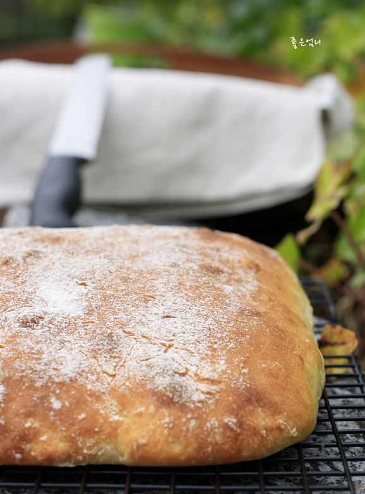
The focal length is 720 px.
Do you know how wide the kitchen knife at <72, 143> is, in centimetres? Roughly is fine.
Answer:
5 centimetres
Not the pixel distance, the real one: how far is the green leaf at <289, 251> from the black knife handle at <57, 192>, in centimetres? Roughly is fine.
Answer:
25 centimetres
